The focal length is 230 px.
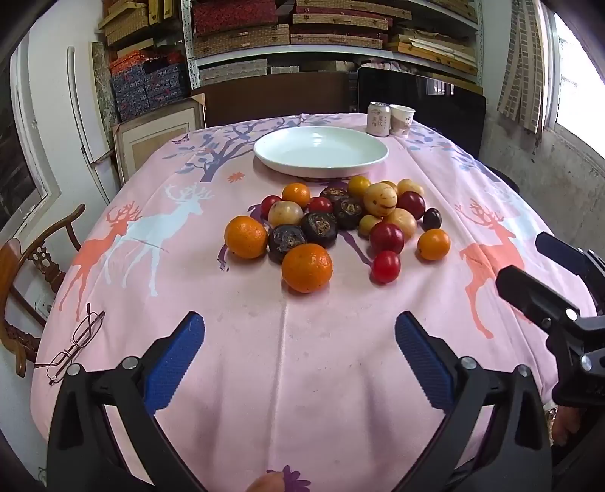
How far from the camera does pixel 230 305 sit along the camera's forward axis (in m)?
0.208

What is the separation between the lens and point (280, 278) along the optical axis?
231 mm

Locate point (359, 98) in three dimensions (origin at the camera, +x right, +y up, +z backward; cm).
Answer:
(32.8, 82.2, -104.8)

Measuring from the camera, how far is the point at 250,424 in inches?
5.14

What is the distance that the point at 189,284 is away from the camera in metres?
0.225

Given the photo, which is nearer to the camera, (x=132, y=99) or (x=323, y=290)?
(x=323, y=290)

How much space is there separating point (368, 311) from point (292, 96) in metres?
1.277

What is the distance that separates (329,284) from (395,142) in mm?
470

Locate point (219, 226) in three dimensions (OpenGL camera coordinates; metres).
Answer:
(-0.104, 0.030, -0.294)

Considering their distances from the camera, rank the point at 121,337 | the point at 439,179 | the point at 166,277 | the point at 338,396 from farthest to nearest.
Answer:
the point at 439,179 > the point at 166,277 > the point at 121,337 > the point at 338,396

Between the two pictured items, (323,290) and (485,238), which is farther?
(485,238)

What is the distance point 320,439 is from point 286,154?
45.3 cm

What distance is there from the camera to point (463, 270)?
21.9 cm

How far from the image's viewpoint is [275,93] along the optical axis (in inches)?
42.32

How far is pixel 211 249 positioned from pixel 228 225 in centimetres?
5.1

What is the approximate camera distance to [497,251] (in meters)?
0.236

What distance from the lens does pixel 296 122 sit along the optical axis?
24.67 inches
